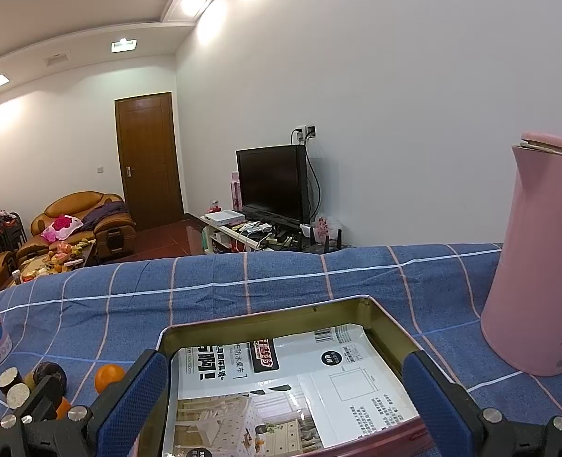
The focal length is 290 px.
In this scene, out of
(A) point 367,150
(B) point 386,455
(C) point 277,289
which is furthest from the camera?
(A) point 367,150

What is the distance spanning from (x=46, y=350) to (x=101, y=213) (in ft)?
10.941

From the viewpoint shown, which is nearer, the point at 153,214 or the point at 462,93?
the point at 462,93

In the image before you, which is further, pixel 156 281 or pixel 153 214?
pixel 153 214

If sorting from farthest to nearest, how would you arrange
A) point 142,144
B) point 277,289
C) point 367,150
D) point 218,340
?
point 142,144 > point 367,150 > point 277,289 > point 218,340

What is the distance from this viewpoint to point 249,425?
174mm

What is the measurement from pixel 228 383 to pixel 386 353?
14.8cm

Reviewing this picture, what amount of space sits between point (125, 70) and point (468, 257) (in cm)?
474.9

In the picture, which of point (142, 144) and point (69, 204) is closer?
point (69, 204)

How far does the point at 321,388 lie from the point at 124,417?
0.179 meters

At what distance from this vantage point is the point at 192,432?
0.165 metres

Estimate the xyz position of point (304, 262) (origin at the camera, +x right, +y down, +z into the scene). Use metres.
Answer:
(0.027, 0.039, 0.327)

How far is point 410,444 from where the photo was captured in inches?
4.80

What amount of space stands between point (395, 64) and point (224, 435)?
136.6 cm

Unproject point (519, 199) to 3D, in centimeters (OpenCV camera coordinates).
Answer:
(22.0, -3.7, 19.7)

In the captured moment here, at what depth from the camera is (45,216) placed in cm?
280.4

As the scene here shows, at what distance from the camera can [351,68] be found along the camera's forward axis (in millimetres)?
1264

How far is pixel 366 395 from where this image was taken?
193 millimetres

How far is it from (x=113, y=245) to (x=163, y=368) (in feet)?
10.750

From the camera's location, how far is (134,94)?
3.586 metres

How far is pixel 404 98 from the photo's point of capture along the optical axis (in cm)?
106.4

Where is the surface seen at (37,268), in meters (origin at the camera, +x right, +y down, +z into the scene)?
(-1.693, 0.201, 1.447)

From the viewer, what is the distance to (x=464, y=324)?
0.264m
